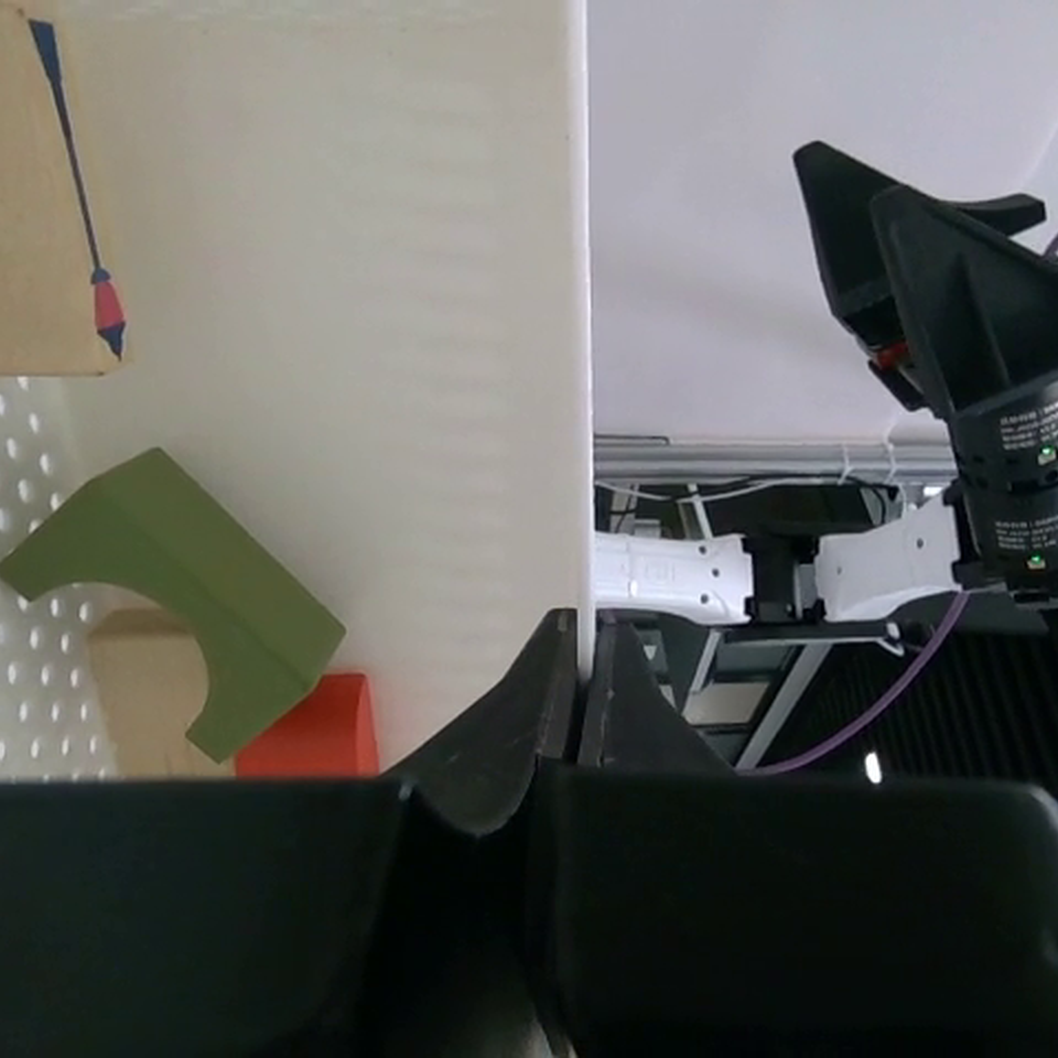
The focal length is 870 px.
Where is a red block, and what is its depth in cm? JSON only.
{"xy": [325, 737], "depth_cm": 21.6}
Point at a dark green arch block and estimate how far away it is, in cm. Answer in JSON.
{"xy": [144, 530], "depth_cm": 19.3}
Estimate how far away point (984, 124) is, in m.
0.616
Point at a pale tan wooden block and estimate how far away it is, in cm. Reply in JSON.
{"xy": [148, 662], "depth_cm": 21.2}
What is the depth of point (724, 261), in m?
0.712
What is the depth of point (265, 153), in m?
0.178
